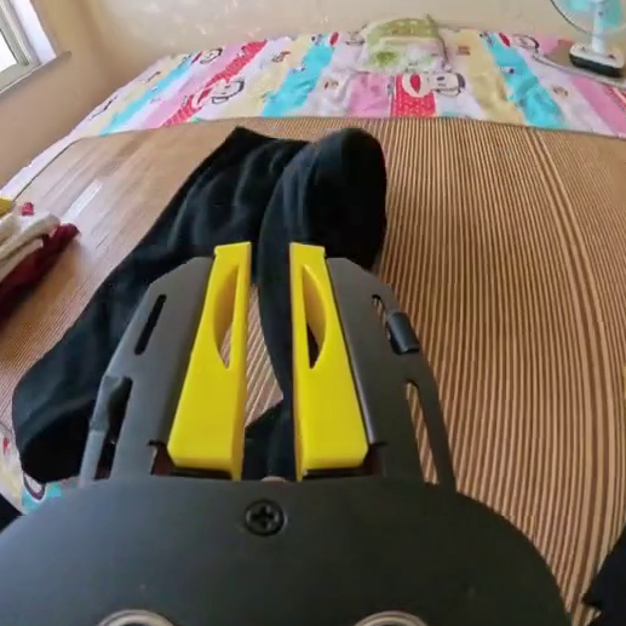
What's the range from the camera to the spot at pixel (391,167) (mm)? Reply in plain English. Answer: In this image, the depth of the spot at pixel (391,167) is roughly 507 mm.
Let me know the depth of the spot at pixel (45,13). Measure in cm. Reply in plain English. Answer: The spot at pixel (45,13) lies at roughly 81.4 cm from the camera.
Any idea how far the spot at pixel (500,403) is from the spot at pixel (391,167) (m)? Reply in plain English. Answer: In the real scene, the spot at pixel (500,403) and the spot at pixel (391,167) are separated by 0.384 m, point to point.
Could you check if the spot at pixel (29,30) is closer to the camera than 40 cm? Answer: No.
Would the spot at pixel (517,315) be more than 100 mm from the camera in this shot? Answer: Yes.
